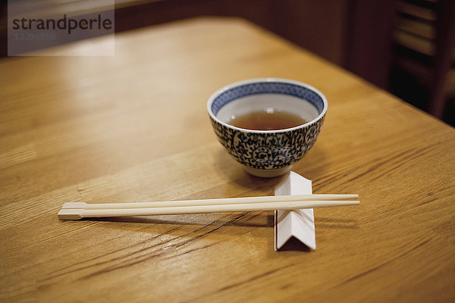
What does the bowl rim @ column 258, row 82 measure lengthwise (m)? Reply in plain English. The estimated length of the bowl rim @ column 258, row 82 is 0.099 m.
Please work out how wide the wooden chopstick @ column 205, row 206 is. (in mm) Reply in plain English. Edge to edge, the wooden chopstick @ column 205, row 206 spans 7 mm.
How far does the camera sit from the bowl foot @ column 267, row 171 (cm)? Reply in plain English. The bowl foot @ column 267, row 171 lies at roughly 41.3 cm from the camera.
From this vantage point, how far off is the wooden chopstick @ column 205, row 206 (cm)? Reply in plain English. From where the picture was taken, the wooden chopstick @ column 205, row 206 is about 37.5 cm away.
